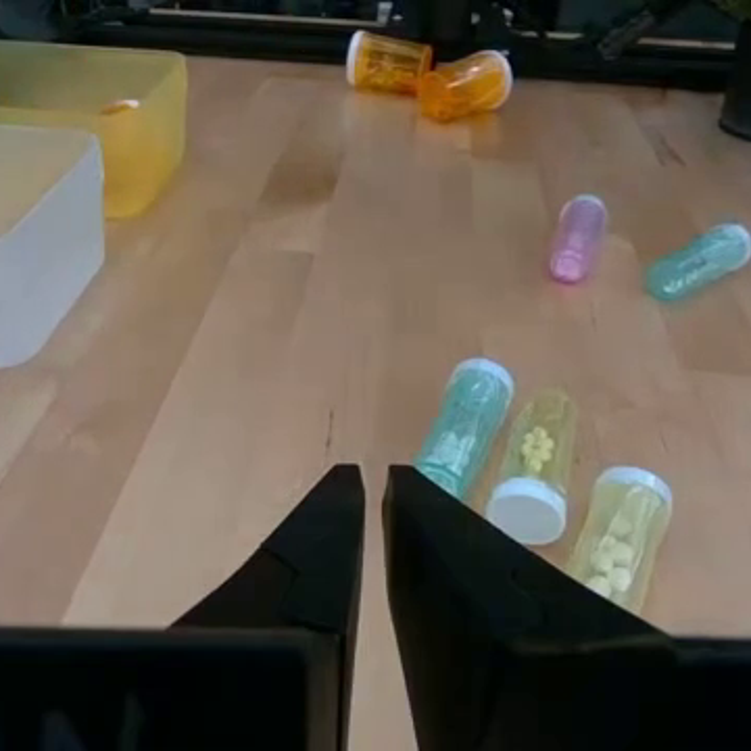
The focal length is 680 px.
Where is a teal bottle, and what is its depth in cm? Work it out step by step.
Pixel: (718, 251)
Endpoints: (649, 292), (750, 234)
Size in pixels = sqrt((750 - 649)^2 + (292 - 234)^2) = 116 px
Actual size ≈ 6.4 cm
Depth = focal length * actual size / size in pixels = 680 * 6.4 / 116 = 37.5 cm
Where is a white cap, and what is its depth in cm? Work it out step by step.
Pixel: (524, 507)
Endpoints: (487, 511), (566, 511)
Size in pixels = 566 - 487 = 79 px
Actual size ≈ 2.7 cm
Depth = focal length * actual size / size in pixels = 680 * 2.7 / 79 = 23.2 cm
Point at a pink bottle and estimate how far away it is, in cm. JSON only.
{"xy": [580, 230], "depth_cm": 39.1}
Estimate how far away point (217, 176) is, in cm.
49.0
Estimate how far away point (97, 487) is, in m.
0.267
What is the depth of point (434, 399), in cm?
31.2
